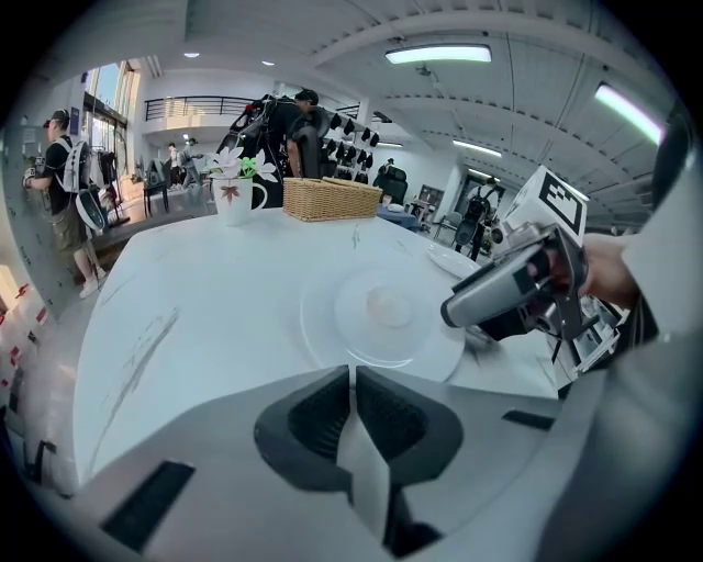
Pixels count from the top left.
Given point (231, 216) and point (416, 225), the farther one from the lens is point (416, 225).
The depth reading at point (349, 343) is 5.4 inches.
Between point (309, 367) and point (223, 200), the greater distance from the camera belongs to point (223, 200).
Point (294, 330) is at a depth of 5.4 inches.
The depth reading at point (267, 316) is 5.6 inches.
